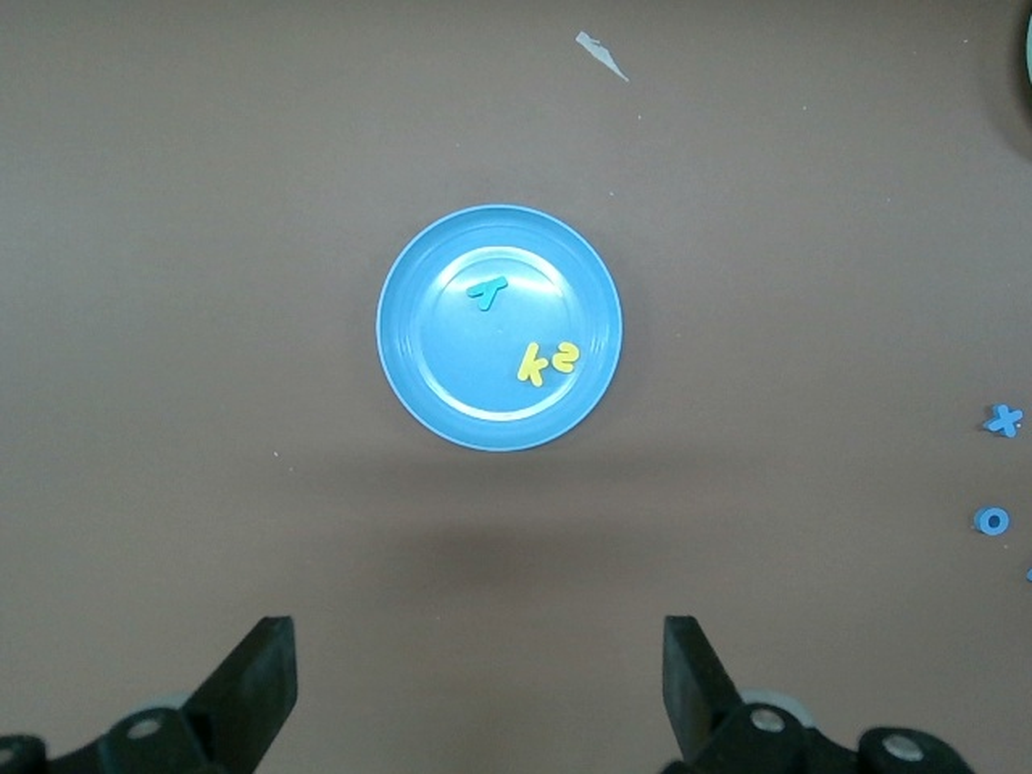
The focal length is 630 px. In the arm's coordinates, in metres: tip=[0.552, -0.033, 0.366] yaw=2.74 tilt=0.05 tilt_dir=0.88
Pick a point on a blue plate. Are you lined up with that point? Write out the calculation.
Blue plate: at (468, 389)
Spot straight below the gripper: (515, 409)
Gap right in the picture ≈ -0.039 m
Gap up in the picture ≈ 0.017 m
Picture right, in the arm's axes = (cos(yaw), sin(yaw)) = (cos(2.74), sin(2.74)) = (-0.920, 0.391)
Picture up, in the arm's axes = (-sin(yaw), cos(yaw)) = (-0.391, -0.920)
Move = gap right * picture right + gap up * picture up = -0.039 * (-0.920, 0.391) + 0.017 * (-0.391, -0.920) = (0.029, -0.031) m
Target = tip + move = (0.552, -0.033) + (0.029, -0.031) = (0.581, -0.064) m
Distance to move = sqrt(0.029^2 + (-0.031)^2) = 0.042 m
Lined up (within 0.02 m)? 0.042 >= 0.02, so no
